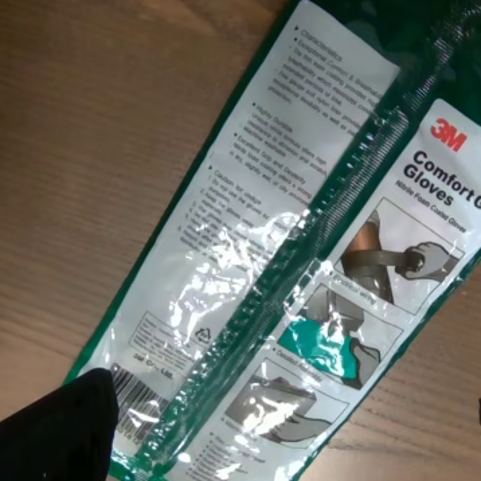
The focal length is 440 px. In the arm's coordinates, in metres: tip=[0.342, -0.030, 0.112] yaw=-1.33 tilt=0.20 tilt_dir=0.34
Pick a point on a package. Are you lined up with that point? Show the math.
Package: at (417, 106)
Going straight down, the gripper lands at: (299, 256)
Offset right in the image ≈ 0.048 m
Offset up in the image ≈ 0.065 m
Image right, in the arm's axes = (cos(yaw), sin(yaw)) = (cos(-1.33), sin(-1.33)) = (0.238, -0.971)
Image up, in the arm's axes = (-sin(yaw), cos(yaw)) = (0.971, 0.238)
Move = offset right · image right + offset up · image up = 0.048 · (0.238, -0.971) + 0.065 · (0.971, 0.238) = (0.075, -0.031) m
Target = tip + move = (0.342, -0.030) + (0.075, -0.031) = (0.417, -0.061) m
Length of the move = √(0.075² + (-0.031)²) = 0.081 m
Lined up (within 0.02 m)? 0.081 ≥ 0.02, so no
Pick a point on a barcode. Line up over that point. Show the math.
Barcode: at (141, 405)
Going straight down, the gripper lands at: (299, 256)
Offset right in the image ≈ -0.079 m
Offset up in the image ≈ -0.084 m
Image right, in the arm's axes = (cos(yaw), sin(yaw)) = (cos(-1.33), sin(-1.33)) = (0.238, -0.971)
Image up, in the arm's axes = (-sin(yaw), cos(yaw)) = (0.971, 0.238)
Move = offset right · image right + offset up · image up = -0.079 · (0.238, -0.971) + (-0.084) · (0.971, 0.238) = (-0.100, 0.057) m
Target = tip + move = (0.342, -0.030) + (-0.100, 0.057) = (0.242, 0.027) m
Length of the move = √((-0.100)² + 0.057²) = 0.115 m
Lined up to begin with (within 0.02 m)? 0.115 ≥ 0.02, so no
